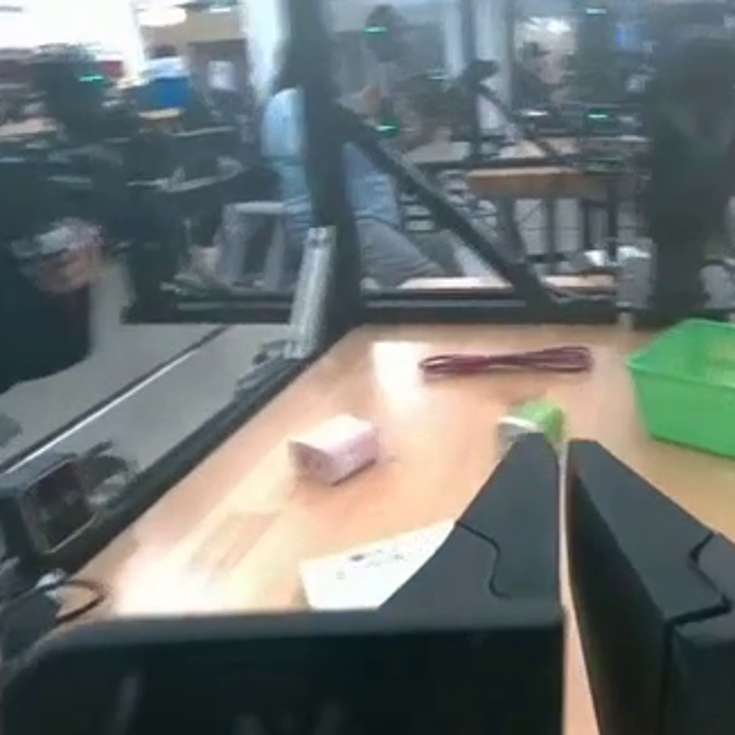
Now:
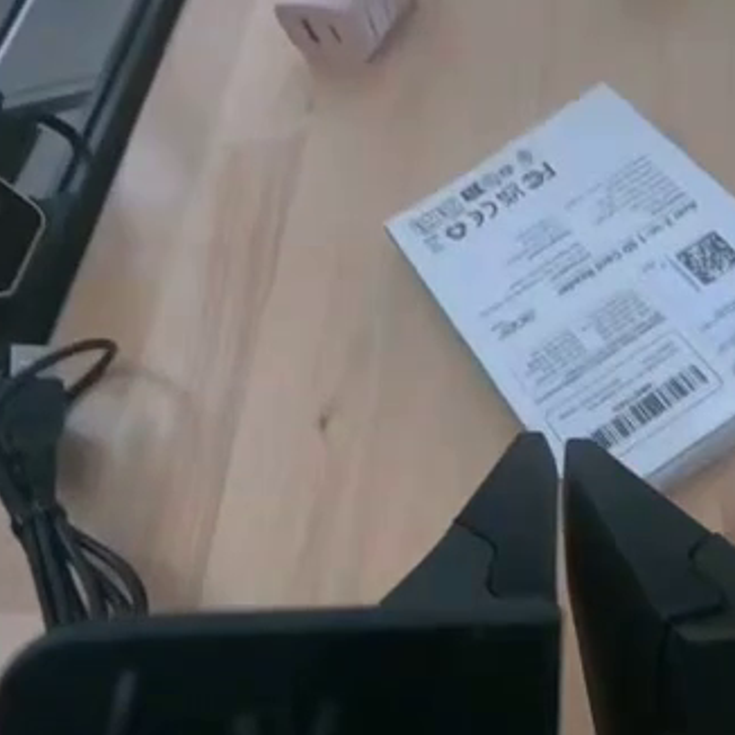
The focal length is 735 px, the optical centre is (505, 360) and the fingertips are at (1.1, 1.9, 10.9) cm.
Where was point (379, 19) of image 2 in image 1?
[349, 464]
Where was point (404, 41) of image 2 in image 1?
[359, 479]
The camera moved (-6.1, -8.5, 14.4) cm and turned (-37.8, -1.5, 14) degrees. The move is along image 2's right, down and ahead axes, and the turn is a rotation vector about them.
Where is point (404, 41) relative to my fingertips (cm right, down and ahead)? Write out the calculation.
Same point in image 1: (359, 479)
Lens distortion: small
Without the rotation = (359, 479) rotated by (37.8, 1.5, -14) degrees = (336, 2)
Disparity in x = 336 - 404 = -68 px
Pixels from centre = 336 - 505 = -169 px
Depth = (focal length * move right - pixels from centre * move ahead) / disparity = (735 * (-6.1) - (-169) * 14.4) / (-68) = (-4483.5 - (-2433.6)) / (-68) = -2049.9 / (-68) = 30.1 cm
Right of the camera = (x - centre x) * depth / focal length = (404 - 505) * 30.1 / 735 = -4.1 cm
Down from the camera = (y - centre y) * depth / focal length = (41 - 360) * 30.1 / 735 = -13.1 cm
From the fingertips = (right, down, depth) - fingertips = (-4.1, -13.1, 30.1) - (1.1, 1.9, 10.9) = (-5.2, -15.0, 19.2) cm
Between the fingers? no
